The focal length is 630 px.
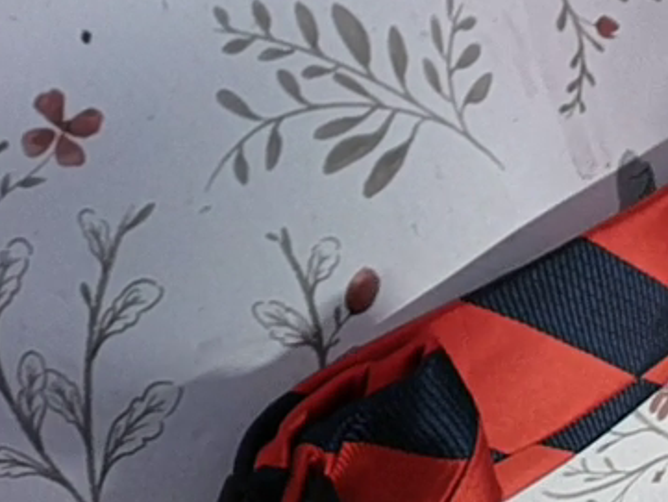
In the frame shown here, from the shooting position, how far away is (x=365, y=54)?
10.2 cm

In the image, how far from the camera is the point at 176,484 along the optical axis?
0.332 feet

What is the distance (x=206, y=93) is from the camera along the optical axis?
0.311ft

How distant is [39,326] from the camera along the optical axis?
0.299 feet

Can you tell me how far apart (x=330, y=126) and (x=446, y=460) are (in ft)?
0.19

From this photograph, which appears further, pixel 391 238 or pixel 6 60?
pixel 391 238

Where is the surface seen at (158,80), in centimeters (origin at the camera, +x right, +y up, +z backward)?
(-2.7, 2.6, -9.2)

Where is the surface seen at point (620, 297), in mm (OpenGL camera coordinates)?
(56, -10, -116)

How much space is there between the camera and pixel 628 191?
124 mm

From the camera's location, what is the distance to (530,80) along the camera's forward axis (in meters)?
0.11

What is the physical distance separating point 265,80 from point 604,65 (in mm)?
71

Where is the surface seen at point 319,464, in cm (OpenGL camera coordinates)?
(-0.2, -3.3, -9.4)

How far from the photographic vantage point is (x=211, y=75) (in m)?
0.10

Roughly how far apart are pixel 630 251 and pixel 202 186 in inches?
3.23

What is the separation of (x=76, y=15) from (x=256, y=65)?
0.03 meters

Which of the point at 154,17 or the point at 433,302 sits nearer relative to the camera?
the point at 154,17

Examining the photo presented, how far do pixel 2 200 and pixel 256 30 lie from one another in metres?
0.05

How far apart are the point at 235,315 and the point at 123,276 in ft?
0.06

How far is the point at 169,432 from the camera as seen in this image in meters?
0.10

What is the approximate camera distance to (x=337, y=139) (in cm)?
10.3
